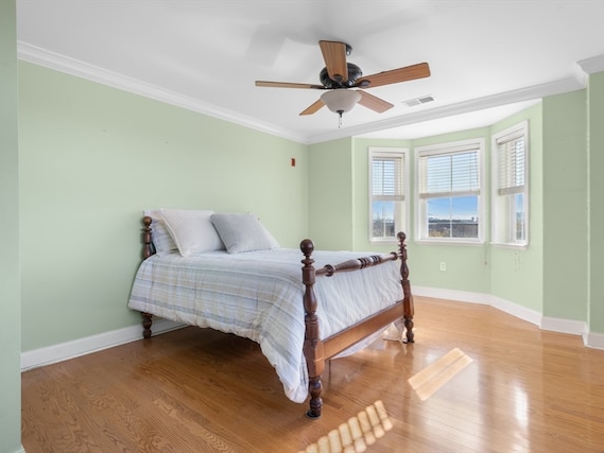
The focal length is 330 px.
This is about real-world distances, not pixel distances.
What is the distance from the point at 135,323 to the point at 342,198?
9.91 feet

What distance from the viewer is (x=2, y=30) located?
1.33 metres

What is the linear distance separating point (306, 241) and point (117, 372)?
1.77m

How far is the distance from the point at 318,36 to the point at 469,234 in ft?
11.1

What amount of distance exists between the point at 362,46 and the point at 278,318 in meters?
2.08

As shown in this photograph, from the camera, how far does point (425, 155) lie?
15.5 ft

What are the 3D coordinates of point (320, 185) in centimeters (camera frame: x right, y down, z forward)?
(29, -64, 502)

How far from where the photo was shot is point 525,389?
6.62 feet

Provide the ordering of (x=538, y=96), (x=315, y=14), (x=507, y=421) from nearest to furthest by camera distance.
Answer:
(x=507, y=421) < (x=315, y=14) < (x=538, y=96)

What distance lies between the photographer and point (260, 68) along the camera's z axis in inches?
111

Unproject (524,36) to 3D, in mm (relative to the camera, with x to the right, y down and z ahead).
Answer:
(1631, -1389, 2323)

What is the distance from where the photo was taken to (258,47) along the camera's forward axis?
249 cm

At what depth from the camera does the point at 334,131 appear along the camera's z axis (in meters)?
4.72

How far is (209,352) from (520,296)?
341 cm

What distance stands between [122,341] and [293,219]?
266 cm

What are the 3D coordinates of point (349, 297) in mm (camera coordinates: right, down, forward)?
(335, 494, 2252)

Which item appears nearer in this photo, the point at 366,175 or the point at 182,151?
the point at 182,151

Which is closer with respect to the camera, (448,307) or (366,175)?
(448,307)

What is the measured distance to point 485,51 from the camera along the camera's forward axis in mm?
2530

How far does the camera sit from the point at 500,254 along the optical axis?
13.2ft

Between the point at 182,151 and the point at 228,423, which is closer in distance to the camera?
the point at 228,423

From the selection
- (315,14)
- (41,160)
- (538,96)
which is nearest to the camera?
(315,14)

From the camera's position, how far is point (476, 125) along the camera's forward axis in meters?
4.15
